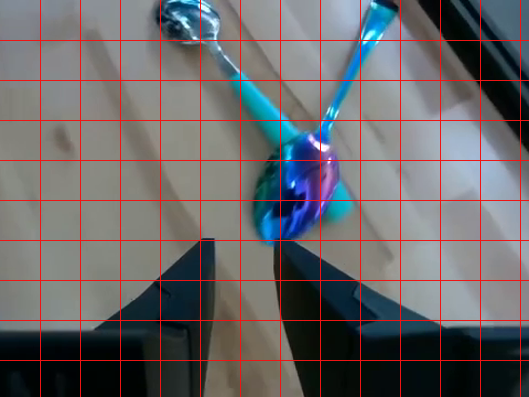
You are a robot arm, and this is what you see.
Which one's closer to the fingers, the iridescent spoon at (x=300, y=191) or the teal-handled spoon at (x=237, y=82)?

the iridescent spoon

